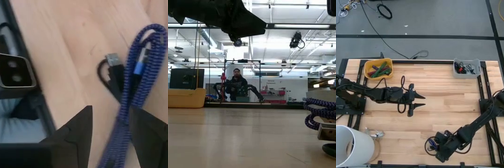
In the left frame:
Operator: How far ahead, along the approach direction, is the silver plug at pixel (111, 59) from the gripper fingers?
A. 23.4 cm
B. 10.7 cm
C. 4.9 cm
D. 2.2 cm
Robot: C
